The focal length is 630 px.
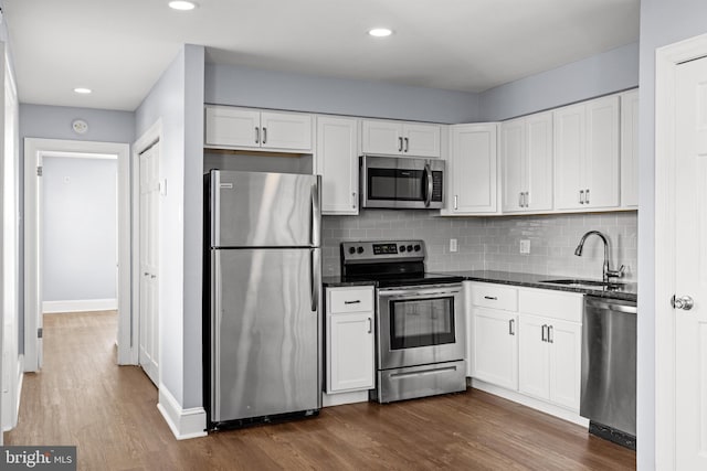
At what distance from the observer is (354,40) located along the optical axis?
384 centimetres

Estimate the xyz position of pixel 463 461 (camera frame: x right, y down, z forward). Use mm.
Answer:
(594, 1224, 3412)

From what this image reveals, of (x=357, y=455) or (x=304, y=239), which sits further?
(x=304, y=239)

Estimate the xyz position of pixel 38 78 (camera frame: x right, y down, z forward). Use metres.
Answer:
(-2.40, -1.19, 4.80)

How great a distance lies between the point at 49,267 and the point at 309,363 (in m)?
6.83

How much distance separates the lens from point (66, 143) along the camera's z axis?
227 inches

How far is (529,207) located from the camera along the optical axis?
15.4ft

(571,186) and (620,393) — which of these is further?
(571,186)

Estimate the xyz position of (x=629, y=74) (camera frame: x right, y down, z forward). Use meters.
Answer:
(1.72, -1.01, 3.95)

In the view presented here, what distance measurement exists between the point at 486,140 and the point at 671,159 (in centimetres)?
222

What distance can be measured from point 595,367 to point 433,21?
2229 millimetres

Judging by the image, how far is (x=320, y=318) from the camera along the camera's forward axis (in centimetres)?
429

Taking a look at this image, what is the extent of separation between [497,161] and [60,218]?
23.9 ft

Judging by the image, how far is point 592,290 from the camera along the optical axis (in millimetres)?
3805

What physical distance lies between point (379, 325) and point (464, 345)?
770mm

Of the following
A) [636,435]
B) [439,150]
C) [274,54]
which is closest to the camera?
[636,435]

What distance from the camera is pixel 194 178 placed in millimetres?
3959

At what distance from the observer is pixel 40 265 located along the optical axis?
5.80 m

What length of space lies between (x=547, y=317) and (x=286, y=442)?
185 cm

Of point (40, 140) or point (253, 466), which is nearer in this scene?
point (253, 466)

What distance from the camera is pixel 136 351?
597 centimetres

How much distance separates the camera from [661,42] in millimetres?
2924

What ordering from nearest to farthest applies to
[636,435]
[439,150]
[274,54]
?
[636,435] → [274,54] → [439,150]
